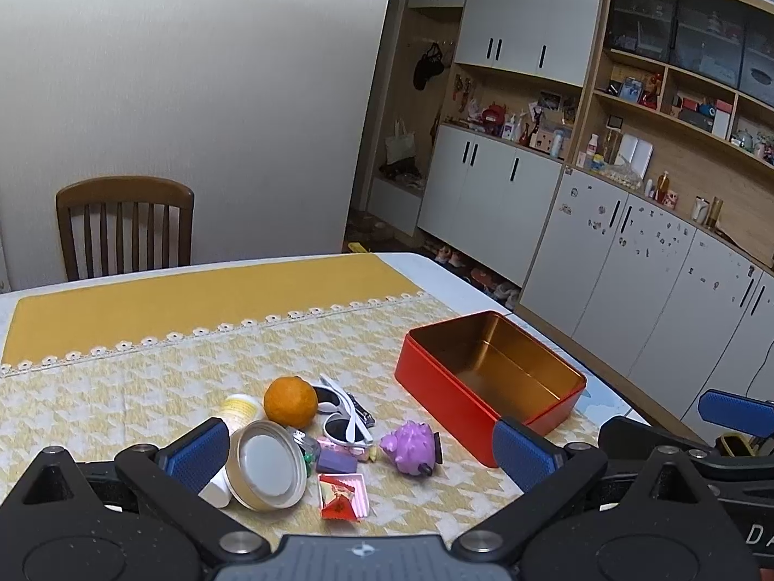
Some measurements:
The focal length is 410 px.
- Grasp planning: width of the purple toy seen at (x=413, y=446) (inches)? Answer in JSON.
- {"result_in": 1.9}
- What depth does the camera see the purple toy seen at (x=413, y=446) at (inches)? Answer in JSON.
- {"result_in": 14.1}
